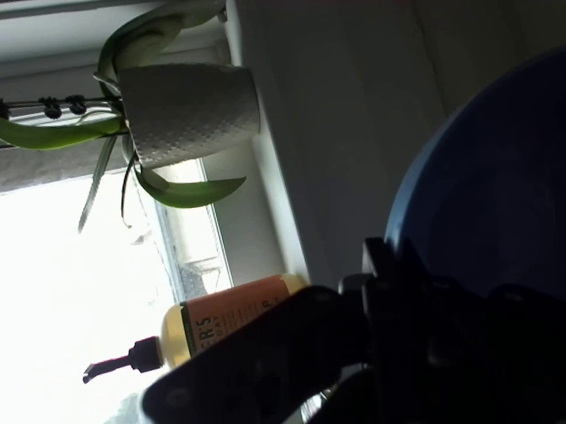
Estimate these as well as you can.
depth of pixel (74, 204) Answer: Depth: 50.6 cm.
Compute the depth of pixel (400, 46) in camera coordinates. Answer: Roughly 40.4 cm from the viewpoint.
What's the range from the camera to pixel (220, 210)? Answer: It's 45.3 cm away.
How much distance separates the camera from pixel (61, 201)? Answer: Roughly 50.6 cm from the viewpoint.
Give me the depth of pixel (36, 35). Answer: Looks like 40.7 cm.
